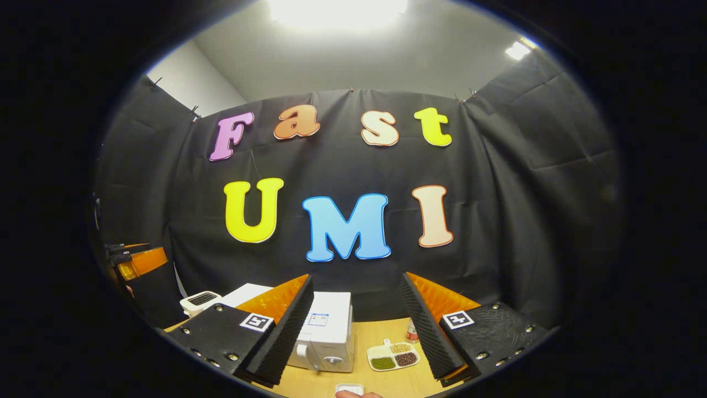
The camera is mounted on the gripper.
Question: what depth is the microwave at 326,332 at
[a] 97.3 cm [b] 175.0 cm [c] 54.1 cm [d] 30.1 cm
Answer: d

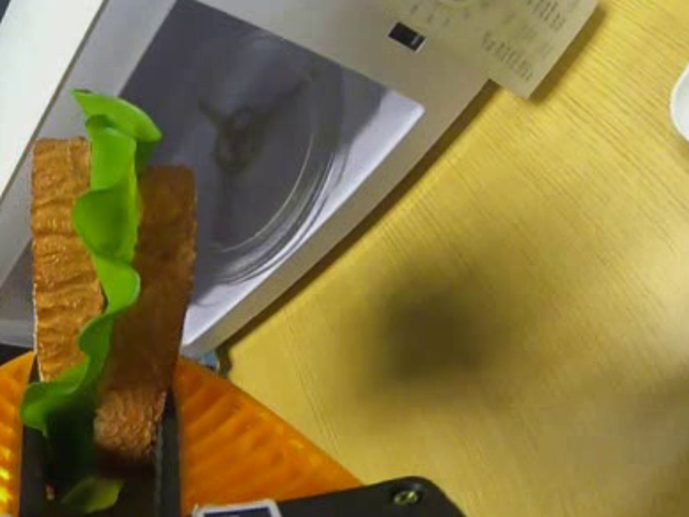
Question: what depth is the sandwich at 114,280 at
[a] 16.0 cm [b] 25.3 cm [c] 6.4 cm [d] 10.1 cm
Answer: d

